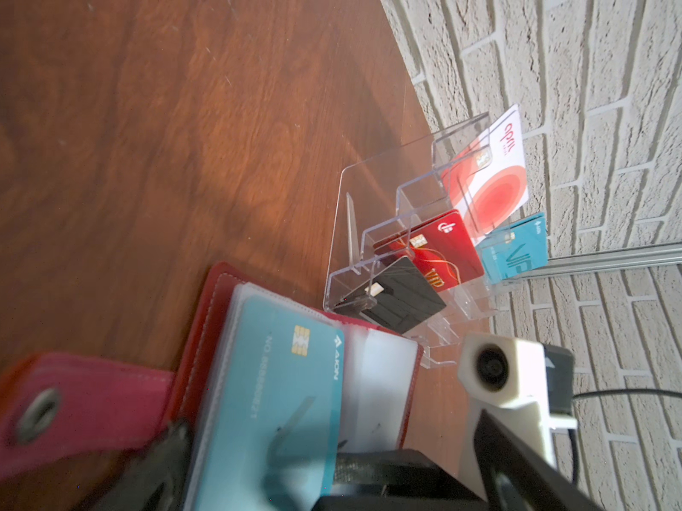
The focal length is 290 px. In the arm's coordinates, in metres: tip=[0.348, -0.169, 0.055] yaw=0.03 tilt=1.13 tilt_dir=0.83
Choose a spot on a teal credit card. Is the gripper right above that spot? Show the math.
Teal credit card: pixel (278, 375)
Where the gripper would land: (286, 423)
Offset right in the picture ~ -0.004 m
Offset up in the picture ~ 0.016 m
Picture right, in the arm's axes = (cos(yaw), sin(yaw)) = (cos(0.03), sin(0.03)) = (1.000, 0.030)
Picture up, in the arm's axes = (-sin(yaw), cos(yaw)) = (-0.030, 1.000)
Move = offset right * picture right + offset up * picture up = -0.004 * (1.000, 0.030) + 0.016 * (-0.030, 1.000) = (-0.004, 0.016) m
Target = tip + move = (0.348, -0.169) + (-0.004, 0.016) = (0.344, -0.153) m
Length of the move = sqrt((-0.004)**2 + 0.016**2) = 0.016 m
Lined up (within 0.02 m)? 0.016 < 0.02, so yes
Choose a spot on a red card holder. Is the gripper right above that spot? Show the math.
Red card holder: pixel (216, 308)
Where the gripper would land: (286, 423)
Offset right in the picture ~ -0.016 m
Offset up in the picture ~ 0.039 m
Picture right, in the arm's axes = (cos(yaw), sin(yaw)) = (cos(0.03), sin(0.03)) = (1.000, 0.030)
Picture up, in the arm's axes = (-sin(yaw), cos(yaw)) = (-0.030, 1.000)
Move = offset right * picture right + offset up * picture up = -0.016 * (1.000, 0.030) + 0.039 * (-0.030, 1.000) = (-0.017, 0.039) m
Target = tip + move = (0.348, -0.169) + (-0.017, 0.039) = (0.331, -0.130) m
Length of the move = sqrt((-0.017)**2 + 0.039**2) = 0.043 m
Lined up (within 0.02 m)? 0.043 >= 0.02, so no
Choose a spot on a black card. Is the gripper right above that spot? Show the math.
Black card: pixel (402, 297)
Where the gripper would land: (286, 423)
Offset right in the picture ~ 0.099 m
Offset up in the picture ~ 0.054 m
Picture right, in the arm's axes = (cos(yaw), sin(yaw)) = (cos(0.03), sin(0.03)) = (1.000, 0.030)
Picture up, in the arm's axes = (-sin(yaw), cos(yaw)) = (-0.030, 1.000)
Move = offset right * picture right + offset up * picture up = 0.099 * (1.000, 0.030) + 0.054 * (-0.030, 1.000) = (0.097, 0.057) m
Target = tip + move = (0.348, -0.169) + (0.097, 0.057) = (0.445, -0.112) m
Length of the move = sqrt(0.097**2 + 0.057**2) = 0.113 m
Lined up (within 0.02 m)? 0.113 >= 0.02, so no
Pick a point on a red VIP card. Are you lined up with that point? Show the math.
Red VIP card: pixel (440, 251)
Where the gripper would land: (286, 423)
Offset right in the picture ~ 0.106 m
Offset up in the picture ~ 0.081 m
Picture right, in the arm's axes = (cos(yaw), sin(yaw)) = (cos(0.03), sin(0.03)) = (1.000, 0.030)
Picture up, in the arm's axes = (-sin(yaw), cos(yaw)) = (-0.030, 1.000)
Move = offset right * picture right + offset up * picture up = 0.106 * (1.000, 0.030) + 0.081 * (-0.030, 1.000) = (0.104, 0.084) m
Target = tip + move = (0.348, -0.169) + (0.104, 0.084) = (0.452, -0.085) m
Length of the move = sqrt(0.104**2 + 0.084**2) = 0.134 m
Lined up (within 0.02 m)? 0.134 >= 0.02, so no
